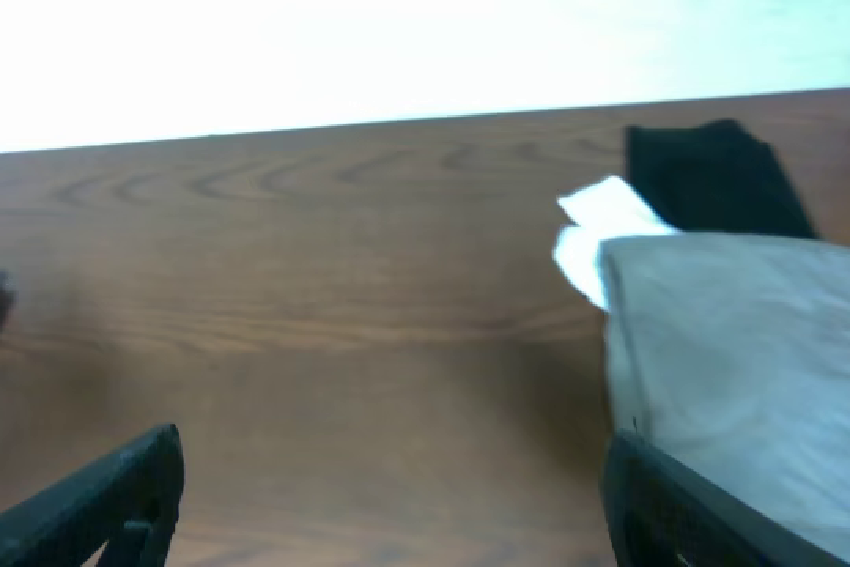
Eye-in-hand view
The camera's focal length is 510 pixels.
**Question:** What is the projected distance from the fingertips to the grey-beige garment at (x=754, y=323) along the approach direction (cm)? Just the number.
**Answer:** 28.4

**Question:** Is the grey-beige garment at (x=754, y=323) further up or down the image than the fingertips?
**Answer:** Up.

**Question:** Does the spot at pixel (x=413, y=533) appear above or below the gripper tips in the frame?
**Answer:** Below.

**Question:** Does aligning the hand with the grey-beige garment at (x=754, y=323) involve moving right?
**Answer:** Yes.

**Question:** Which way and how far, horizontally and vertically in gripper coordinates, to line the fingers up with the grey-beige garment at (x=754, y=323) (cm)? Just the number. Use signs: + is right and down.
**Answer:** 28.7, 12.7

